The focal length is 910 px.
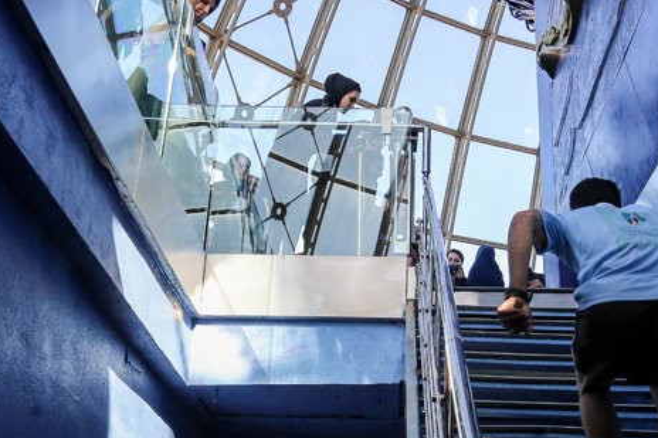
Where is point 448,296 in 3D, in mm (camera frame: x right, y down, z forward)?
(434, 282, 3248)

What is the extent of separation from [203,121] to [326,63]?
366 inches

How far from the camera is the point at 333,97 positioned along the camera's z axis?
7964mm

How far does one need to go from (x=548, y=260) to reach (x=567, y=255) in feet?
20.7

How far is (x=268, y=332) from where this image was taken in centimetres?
584

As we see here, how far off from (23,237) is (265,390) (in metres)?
2.64

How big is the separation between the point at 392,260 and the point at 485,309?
97 centimetres

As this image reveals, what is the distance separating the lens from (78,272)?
417cm

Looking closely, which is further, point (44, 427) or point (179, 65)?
point (179, 65)

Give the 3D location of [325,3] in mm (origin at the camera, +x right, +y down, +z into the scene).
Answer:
(-40, -3472, 14871)

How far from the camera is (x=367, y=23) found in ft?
49.7

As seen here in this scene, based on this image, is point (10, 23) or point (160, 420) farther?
point (160, 420)

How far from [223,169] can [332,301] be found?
3.82ft

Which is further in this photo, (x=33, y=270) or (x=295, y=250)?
(x=295, y=250)

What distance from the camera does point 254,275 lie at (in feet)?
19.8

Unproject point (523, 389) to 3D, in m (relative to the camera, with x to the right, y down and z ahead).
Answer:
(0.89, 0.77, 4.06)

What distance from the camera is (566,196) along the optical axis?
7.76 metres

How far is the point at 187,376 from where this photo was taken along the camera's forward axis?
5.68 metres

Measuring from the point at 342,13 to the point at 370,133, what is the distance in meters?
8.73

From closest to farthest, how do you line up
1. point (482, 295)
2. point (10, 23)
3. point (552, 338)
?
point (10, 23) < point (552, 338) < point (482, 295)

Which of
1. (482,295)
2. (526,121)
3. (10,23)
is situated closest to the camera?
(10,23)

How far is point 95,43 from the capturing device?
158 inches

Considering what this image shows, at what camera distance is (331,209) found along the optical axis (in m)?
6.51
